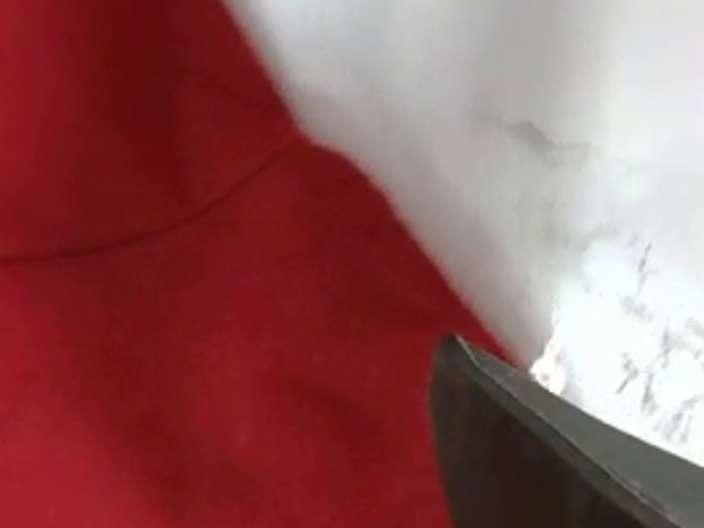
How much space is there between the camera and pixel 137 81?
0.550 ft

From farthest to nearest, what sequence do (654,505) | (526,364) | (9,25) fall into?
1. (526,364)
2. (9,25)
3. (654,505)

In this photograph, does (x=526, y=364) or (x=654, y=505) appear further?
(x=526, y=364)

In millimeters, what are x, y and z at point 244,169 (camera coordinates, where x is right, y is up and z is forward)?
(-18, 16, 173)

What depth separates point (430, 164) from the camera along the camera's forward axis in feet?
0.566

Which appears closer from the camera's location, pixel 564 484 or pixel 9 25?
pixel 564 484

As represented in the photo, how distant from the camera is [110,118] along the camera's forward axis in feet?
0.556

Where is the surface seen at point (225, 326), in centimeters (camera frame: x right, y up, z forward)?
(-2.2, -1.1, 18.1)

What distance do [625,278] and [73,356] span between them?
95mm

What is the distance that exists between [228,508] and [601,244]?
0.264 feet

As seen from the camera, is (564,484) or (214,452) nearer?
(564,484)

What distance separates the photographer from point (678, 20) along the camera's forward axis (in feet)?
0.542

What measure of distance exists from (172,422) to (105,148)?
5.2 centimetres

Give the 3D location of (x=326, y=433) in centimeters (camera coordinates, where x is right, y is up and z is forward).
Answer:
(-0.5, -3.0, 18.8)

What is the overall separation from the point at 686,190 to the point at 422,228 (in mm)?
41

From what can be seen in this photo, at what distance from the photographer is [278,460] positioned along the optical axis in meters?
0.189

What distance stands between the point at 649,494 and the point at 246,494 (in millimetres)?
109

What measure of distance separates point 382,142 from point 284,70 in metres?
0.020

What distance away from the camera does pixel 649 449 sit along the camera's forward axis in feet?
0.352

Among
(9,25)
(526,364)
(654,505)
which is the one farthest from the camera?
(526,364)

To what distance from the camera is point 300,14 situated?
0.165 meters

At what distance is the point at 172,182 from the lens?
0.173 m

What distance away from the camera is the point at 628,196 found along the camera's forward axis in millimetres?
174
